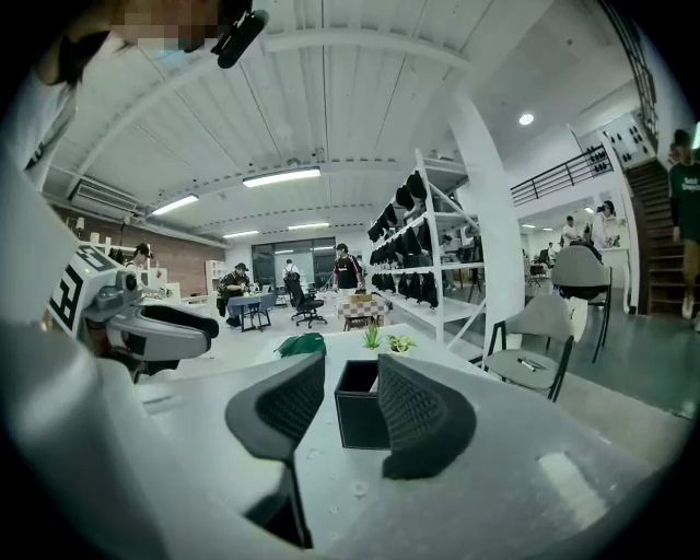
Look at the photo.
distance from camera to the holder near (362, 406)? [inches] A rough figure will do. 7
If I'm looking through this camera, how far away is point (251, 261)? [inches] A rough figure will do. 176
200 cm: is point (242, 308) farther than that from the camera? Yes.
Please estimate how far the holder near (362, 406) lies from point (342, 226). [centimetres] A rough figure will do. 447
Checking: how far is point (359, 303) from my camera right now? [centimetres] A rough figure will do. 200
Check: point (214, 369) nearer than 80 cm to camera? No.
